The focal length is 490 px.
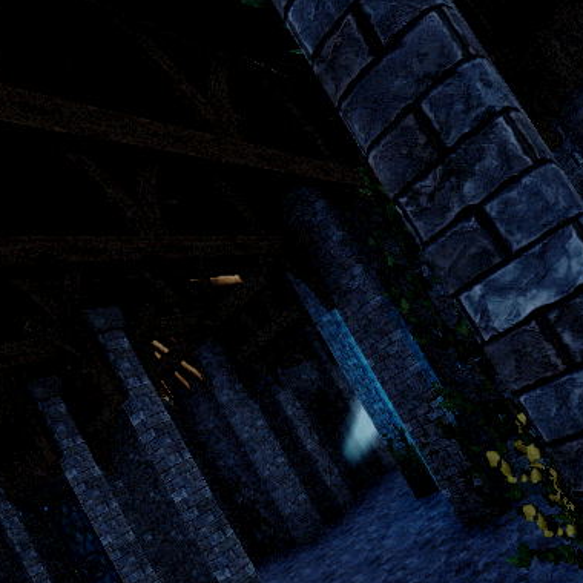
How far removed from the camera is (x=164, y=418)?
9.43 meters

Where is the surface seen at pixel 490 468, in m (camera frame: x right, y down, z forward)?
(4.01, 3.56, 9.06)

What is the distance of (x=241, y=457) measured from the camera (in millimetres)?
17531

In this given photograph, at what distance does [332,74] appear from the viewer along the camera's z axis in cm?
185

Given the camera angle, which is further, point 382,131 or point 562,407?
point 382,131

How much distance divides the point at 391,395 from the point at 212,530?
169 inches

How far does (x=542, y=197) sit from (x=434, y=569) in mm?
8550

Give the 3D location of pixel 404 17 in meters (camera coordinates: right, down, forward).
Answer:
(0.37, -0.85, 1.67)

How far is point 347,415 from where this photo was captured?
2093 cm

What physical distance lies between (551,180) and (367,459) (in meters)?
19.8

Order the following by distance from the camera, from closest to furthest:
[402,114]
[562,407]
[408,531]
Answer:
[562,407] < [402,114] < [408,531]

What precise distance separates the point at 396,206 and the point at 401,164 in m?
0.14

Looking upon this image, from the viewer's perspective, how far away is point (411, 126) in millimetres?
1676

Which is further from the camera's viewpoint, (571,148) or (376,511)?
(376,511)

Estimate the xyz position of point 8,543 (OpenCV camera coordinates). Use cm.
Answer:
(-759, 690, 1357)

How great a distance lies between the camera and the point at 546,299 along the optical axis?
4.75 feet

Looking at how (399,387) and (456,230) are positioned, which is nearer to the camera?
(456,230)

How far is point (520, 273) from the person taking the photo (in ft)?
4.89

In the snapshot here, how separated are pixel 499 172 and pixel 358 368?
1273cm

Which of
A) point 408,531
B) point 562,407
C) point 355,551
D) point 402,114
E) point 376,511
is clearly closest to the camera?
point 562,407

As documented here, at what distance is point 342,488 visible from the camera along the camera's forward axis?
1776cm

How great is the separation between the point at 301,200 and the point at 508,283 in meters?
9.31

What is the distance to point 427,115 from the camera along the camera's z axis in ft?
5.38
